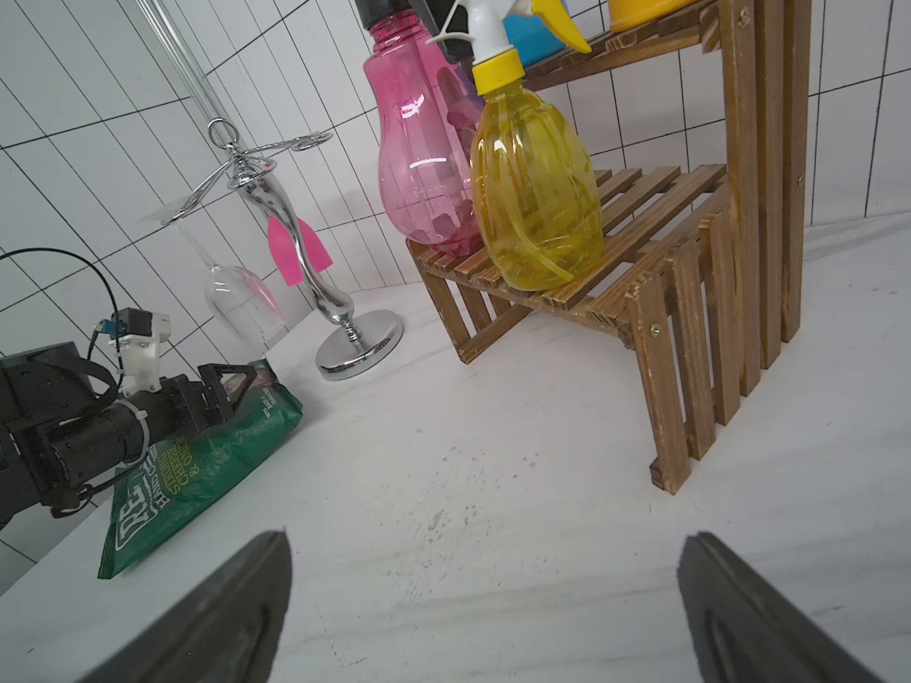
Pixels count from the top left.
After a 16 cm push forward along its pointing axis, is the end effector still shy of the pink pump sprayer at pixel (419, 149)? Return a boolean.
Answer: True
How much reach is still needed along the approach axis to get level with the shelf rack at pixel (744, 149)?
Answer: 0.203 m
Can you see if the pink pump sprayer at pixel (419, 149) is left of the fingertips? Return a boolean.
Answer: True
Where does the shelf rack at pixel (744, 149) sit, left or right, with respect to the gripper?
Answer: Right
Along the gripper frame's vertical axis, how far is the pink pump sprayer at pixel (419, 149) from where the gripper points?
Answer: 0.057 m up
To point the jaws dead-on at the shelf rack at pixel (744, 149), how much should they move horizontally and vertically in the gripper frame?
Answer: 0.156 m right, then 0.067 m up
